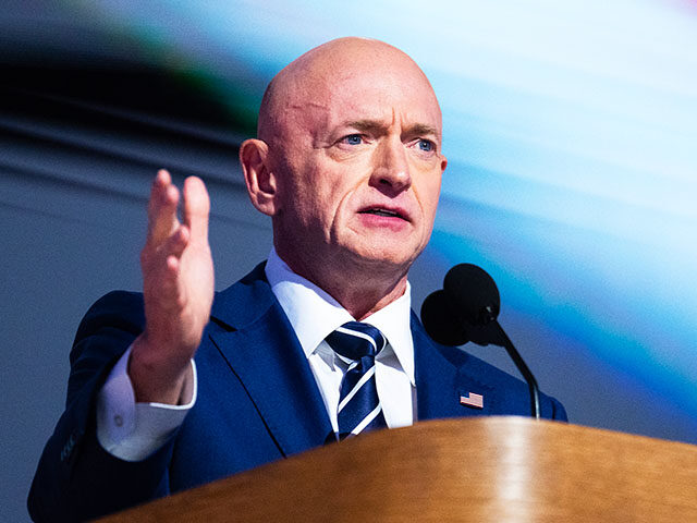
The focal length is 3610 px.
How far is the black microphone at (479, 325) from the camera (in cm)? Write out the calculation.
Edges: (420, 311), (541, 403)
Physical span parallel to the image plane ≈ 12.5 cm
Span in pixels = √((541 − 420)² + (403 − 311)²) = 152 px
Distance = focal length × physical span ÷ span in pixels = 3610 × 12.5 ÷ 152 = 296.9 cm
